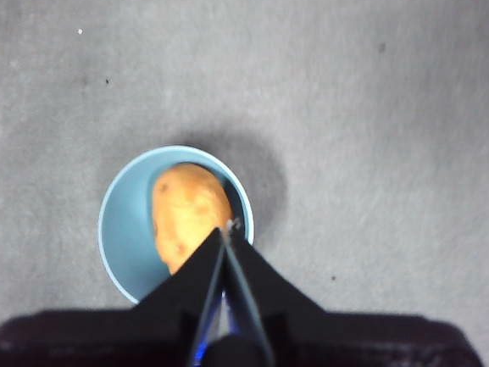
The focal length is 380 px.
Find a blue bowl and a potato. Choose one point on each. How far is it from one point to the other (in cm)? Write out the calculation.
Blue bowl: at (135, 267), depth ≈ 29.6 cm
Potato: at (191, 205), depth ≈ 26.9 cm
Difference in the image plane ≈ 6.9 cm
Depth difference = 29.6 − 26.9 = 2.7 cm
Total distance = √(difference in the image plane² + depth difference²) = √(6.9² + 2.7²) = 7.4 cm
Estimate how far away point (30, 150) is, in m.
0.379
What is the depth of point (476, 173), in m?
0.277
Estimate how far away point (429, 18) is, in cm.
30.0
